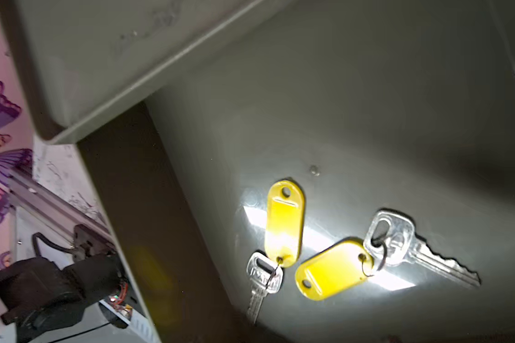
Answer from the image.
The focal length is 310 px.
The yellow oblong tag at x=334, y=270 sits 17.0 cm from the camera.
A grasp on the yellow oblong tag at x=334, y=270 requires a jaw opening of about 2.3 cm.
